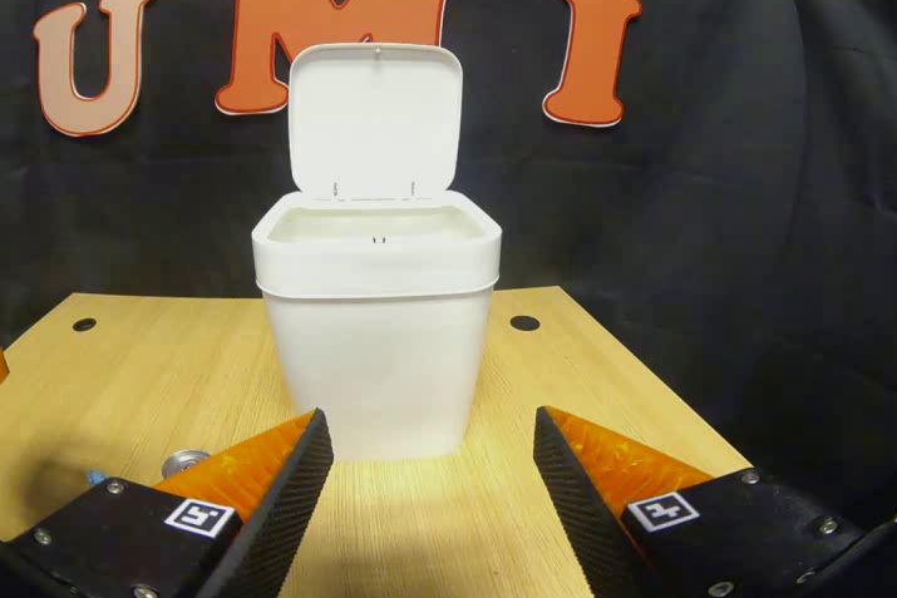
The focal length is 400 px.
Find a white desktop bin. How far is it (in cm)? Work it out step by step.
Position in the image: (385, 345)
Edge pixels: (254, 251), (498, 251)
Span in pixels = 498 − 254 = 244 px
Real span ≈ 16.9 cm
Depth = focal length × real span / span in pixels = 400 × 16.9 / 244 = 27.7 cm
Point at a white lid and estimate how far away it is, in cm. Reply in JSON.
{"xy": [374, 92], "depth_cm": 39.4}
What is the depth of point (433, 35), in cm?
50.0
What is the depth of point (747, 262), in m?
0.572
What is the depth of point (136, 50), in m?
0.429
